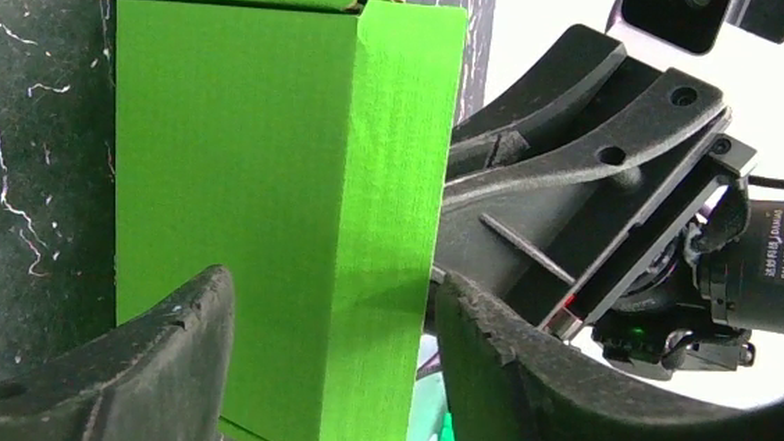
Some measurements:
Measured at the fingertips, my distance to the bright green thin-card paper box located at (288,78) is 4.8 cm.
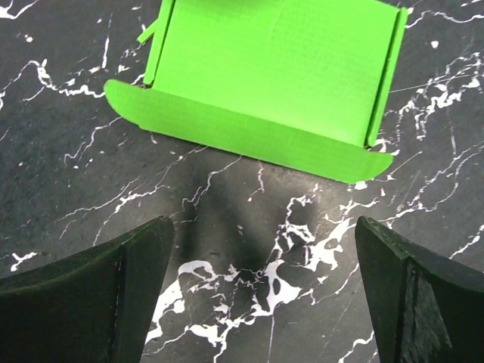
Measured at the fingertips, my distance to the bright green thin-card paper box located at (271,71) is 8.4 cm.
